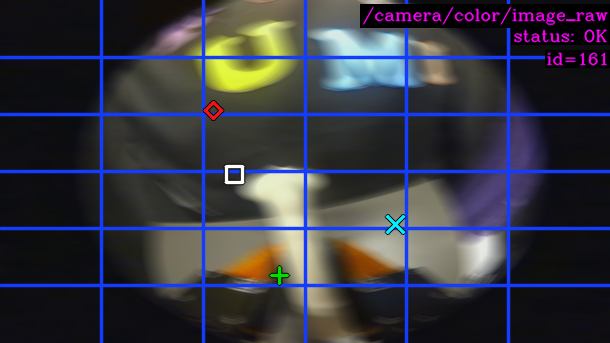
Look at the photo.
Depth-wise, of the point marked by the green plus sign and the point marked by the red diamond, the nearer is the point marked by the green plus sign.
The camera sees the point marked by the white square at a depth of 0.656 m.
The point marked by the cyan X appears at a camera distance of 0.156 m.
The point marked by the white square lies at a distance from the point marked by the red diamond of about 0.341 m.
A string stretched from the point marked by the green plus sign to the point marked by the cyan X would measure 0.140 m.
